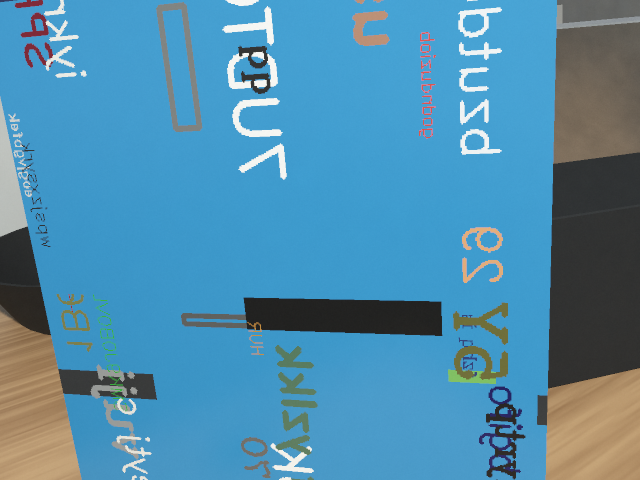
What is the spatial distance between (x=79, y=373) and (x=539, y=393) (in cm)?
14.7

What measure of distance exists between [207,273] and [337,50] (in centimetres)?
7.6

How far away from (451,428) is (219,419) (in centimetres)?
7.4

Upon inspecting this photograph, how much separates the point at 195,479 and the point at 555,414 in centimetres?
17.2

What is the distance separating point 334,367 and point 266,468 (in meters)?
0.046

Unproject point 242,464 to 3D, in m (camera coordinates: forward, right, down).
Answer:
(0.211, -0.025, 0.074)

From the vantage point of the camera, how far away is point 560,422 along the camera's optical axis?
29.3cm

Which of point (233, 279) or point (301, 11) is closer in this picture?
point (301, 11)

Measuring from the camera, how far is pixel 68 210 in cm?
19.9

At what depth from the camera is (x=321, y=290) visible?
0.186 m

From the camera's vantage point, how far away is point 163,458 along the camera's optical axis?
0.218 m

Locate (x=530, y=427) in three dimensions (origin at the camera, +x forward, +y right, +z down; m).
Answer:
(0.182, 0.060, 0.053)

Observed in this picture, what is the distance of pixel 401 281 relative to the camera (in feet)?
0.587

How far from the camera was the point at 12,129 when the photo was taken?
195 millimetres

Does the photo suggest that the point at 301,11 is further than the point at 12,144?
No

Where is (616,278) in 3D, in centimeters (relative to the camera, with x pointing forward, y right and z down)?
(31.4, 14.5, 1.9)

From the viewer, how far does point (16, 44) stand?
186mm

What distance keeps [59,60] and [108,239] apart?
54 mm

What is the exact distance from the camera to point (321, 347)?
0.191 metres

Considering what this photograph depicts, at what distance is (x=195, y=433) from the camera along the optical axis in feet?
0.695
